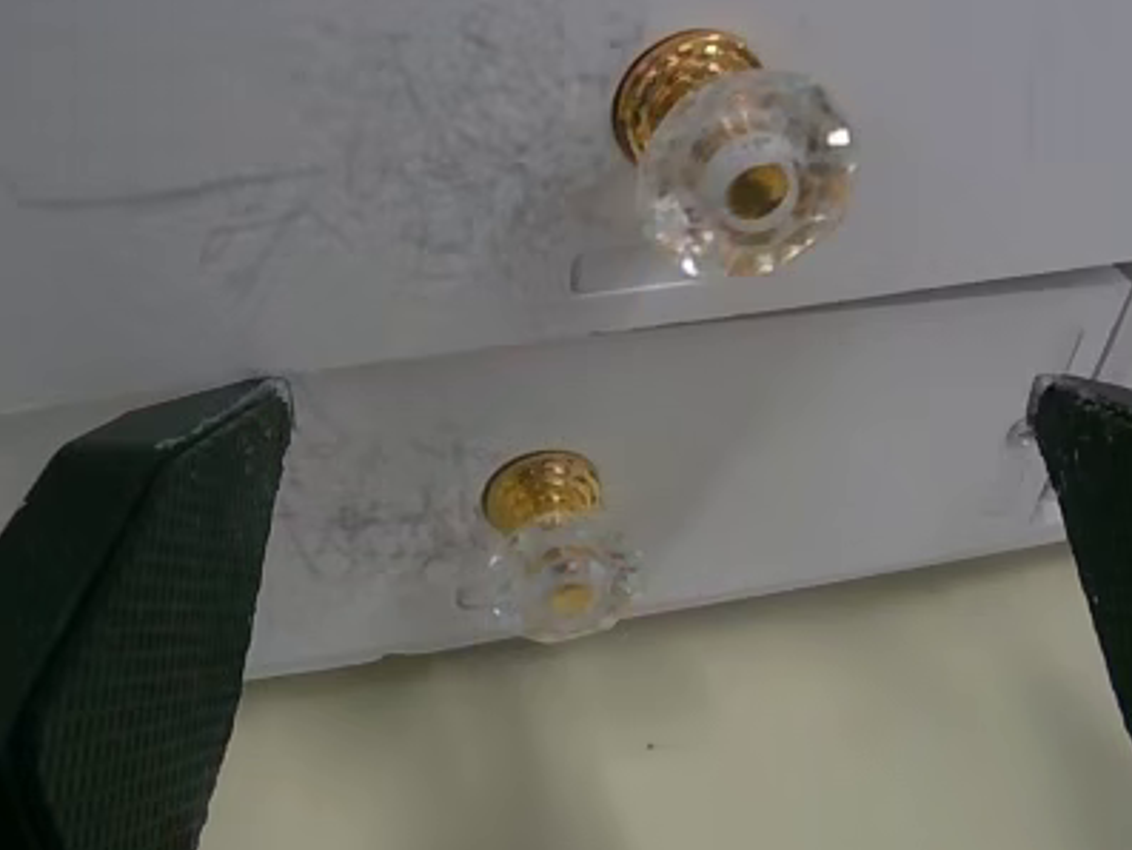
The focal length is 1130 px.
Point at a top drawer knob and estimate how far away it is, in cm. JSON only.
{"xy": [739, 144], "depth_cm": 8.6}
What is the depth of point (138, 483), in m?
0.07
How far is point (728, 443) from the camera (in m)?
0.13
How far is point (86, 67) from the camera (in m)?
0.09
